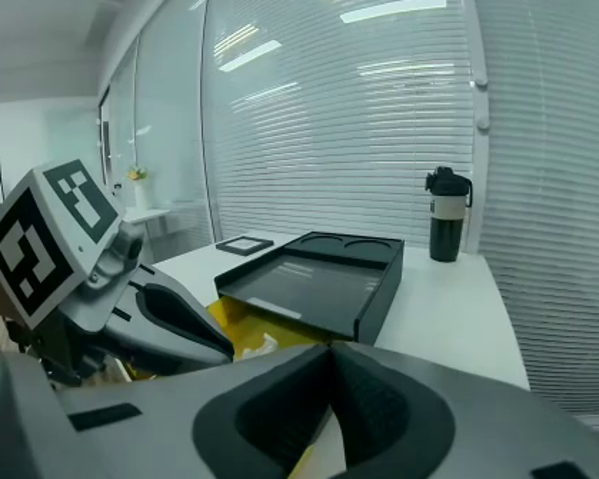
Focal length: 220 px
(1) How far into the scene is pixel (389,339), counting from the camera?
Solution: About 24.5 cm.
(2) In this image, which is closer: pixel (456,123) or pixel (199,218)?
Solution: Pixel (456,123).
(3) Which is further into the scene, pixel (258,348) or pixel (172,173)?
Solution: Pixel (172,173).
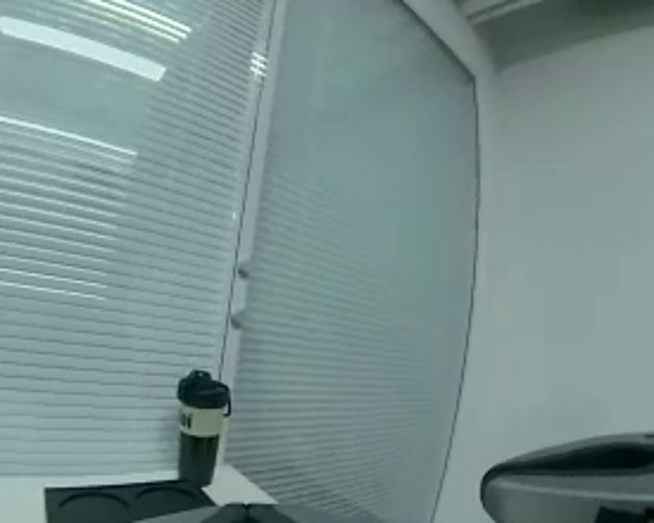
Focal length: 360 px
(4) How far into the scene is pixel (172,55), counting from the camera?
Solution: About 67.3 cm.
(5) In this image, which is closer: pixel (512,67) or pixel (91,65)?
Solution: Pixel (91,65).
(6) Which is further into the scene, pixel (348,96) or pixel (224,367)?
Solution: Pixel (348,96).
